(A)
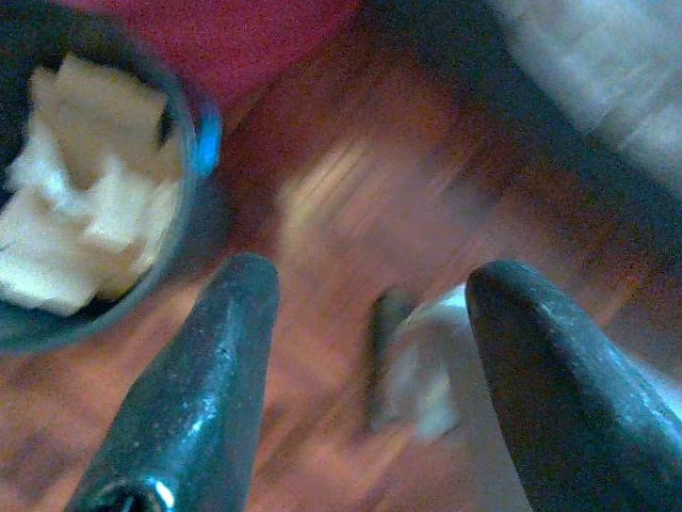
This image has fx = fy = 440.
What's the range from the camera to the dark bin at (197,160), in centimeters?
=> 36.8
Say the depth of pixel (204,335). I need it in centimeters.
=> 6.6
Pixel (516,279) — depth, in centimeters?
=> 8.5
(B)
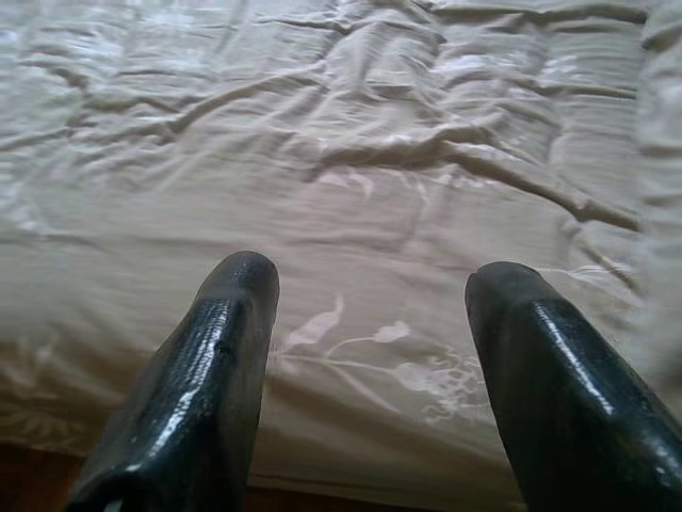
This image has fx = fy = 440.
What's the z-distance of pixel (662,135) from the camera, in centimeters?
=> 47.4
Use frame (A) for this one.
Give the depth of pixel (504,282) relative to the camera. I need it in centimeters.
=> 8.7
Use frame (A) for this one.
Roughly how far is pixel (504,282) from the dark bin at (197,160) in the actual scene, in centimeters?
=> 33.3
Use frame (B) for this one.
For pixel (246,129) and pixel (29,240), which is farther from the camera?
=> pixel (246,129)
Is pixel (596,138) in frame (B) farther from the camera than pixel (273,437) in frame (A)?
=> No.
